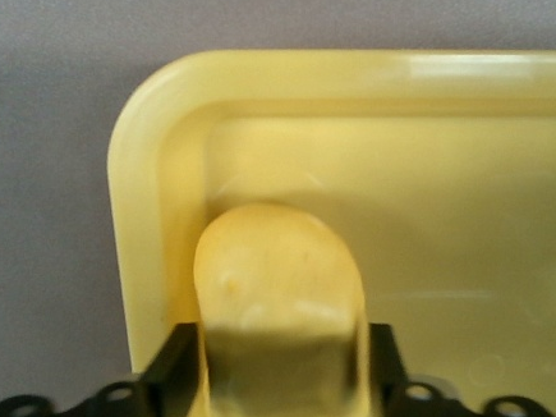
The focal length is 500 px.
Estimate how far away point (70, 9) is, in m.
0.167
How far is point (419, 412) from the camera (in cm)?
10.7
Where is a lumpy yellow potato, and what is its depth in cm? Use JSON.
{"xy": [280, 296], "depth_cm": 14.7}
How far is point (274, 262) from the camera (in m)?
0.151
